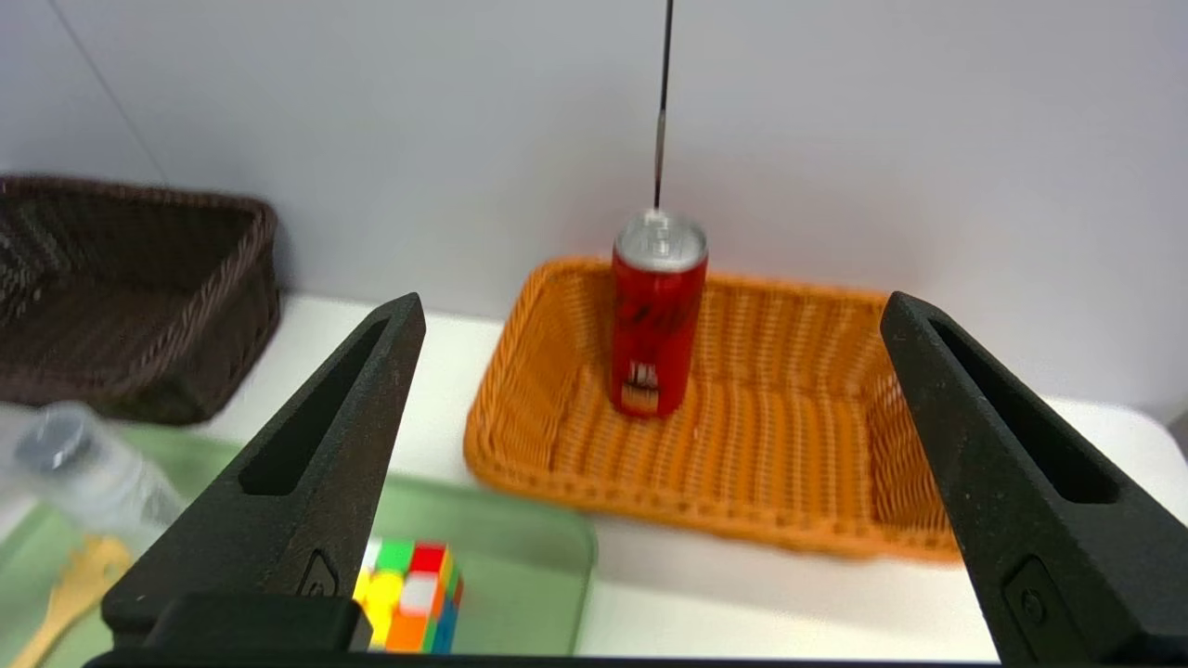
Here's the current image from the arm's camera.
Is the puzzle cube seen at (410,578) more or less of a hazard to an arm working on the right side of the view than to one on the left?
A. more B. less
B.
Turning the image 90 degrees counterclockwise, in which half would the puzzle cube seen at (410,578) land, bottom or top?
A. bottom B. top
A.
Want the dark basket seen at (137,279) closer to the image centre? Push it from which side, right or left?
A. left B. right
A.
